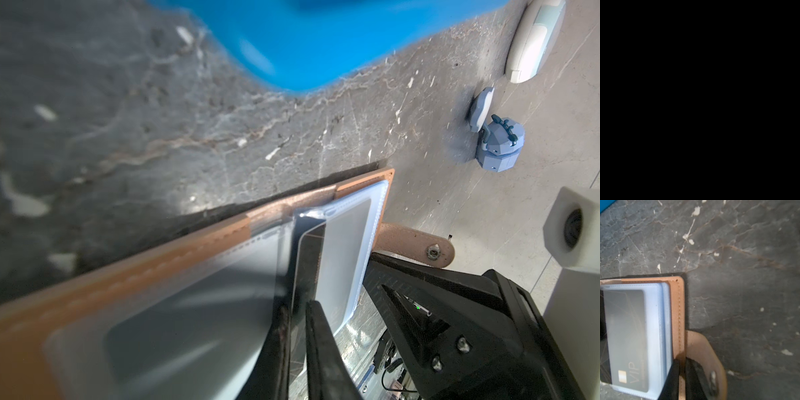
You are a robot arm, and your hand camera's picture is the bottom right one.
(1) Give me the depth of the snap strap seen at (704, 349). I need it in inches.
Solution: About 3.6 in
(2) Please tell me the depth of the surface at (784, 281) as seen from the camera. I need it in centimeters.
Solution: About 8.2 cm
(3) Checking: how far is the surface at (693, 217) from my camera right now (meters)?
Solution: About 0.084 m
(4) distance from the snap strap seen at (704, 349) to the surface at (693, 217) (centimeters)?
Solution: About 9.5 cm
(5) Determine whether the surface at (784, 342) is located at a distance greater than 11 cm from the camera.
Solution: Nope
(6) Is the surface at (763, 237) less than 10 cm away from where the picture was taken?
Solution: Yep
